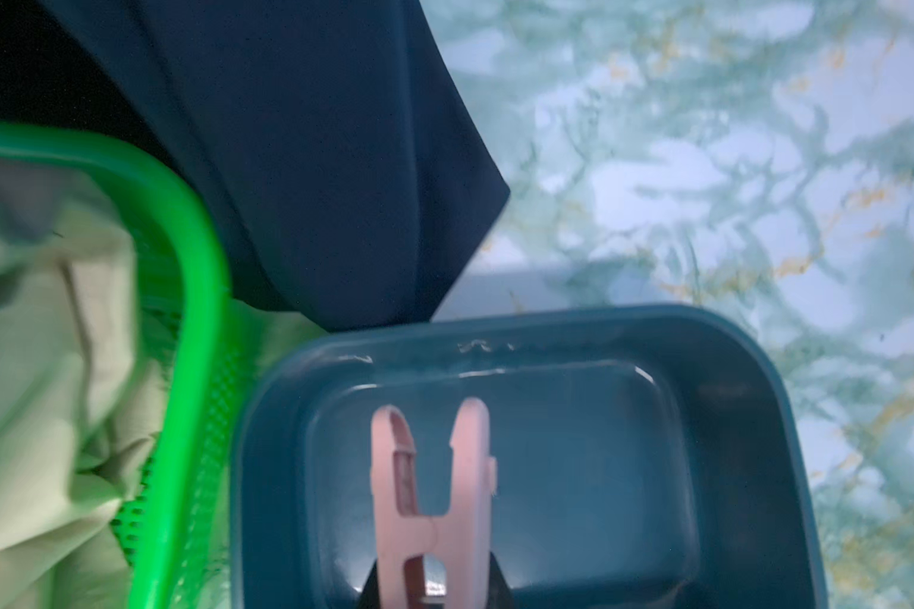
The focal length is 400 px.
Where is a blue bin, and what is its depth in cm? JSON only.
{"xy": [739, 493], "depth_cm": 20.9}
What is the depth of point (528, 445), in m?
0.24
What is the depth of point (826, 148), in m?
0.27
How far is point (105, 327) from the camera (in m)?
0.17
